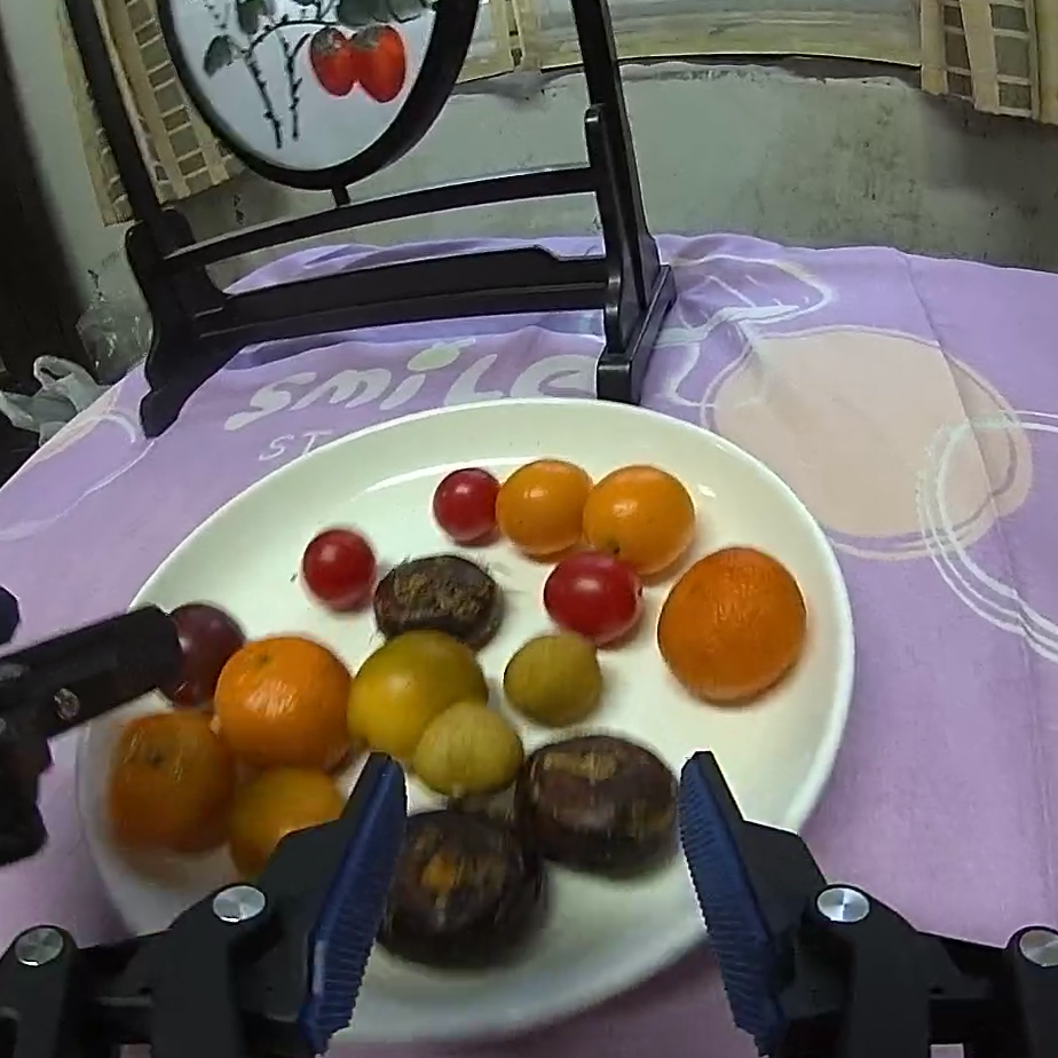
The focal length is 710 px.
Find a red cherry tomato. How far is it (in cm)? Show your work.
Location: (594, 593)
Edges: (551, 572), (637, 618)
Apparent size = √((637 - 551)² + (618 - 572)²) = 98 px
True size ≈ 3.1 cm
Distance = focal length × true size / apparent size = 710 × 3.1 / 98 = 22.5 cm
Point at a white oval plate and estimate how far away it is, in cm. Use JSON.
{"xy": [607, 934], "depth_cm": 15.3}
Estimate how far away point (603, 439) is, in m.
0.282
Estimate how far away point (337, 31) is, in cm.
27.5
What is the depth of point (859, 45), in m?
0.620
